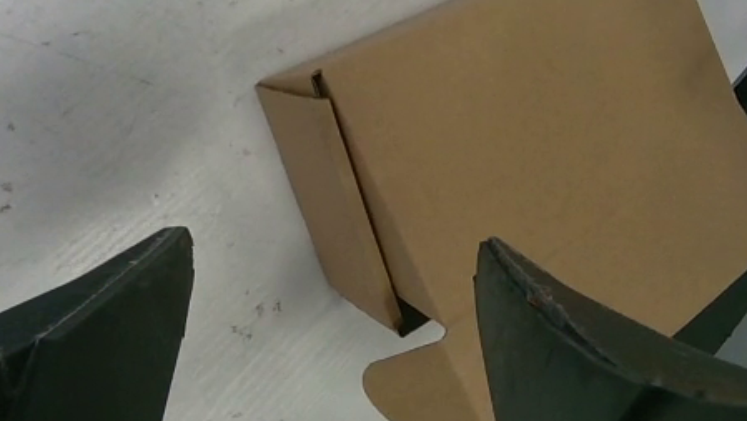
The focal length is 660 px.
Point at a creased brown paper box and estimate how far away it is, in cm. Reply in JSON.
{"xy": [553, 112], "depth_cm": 23.1}
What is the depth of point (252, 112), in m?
0.245
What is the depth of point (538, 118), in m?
0.228
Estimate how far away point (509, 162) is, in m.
0.222
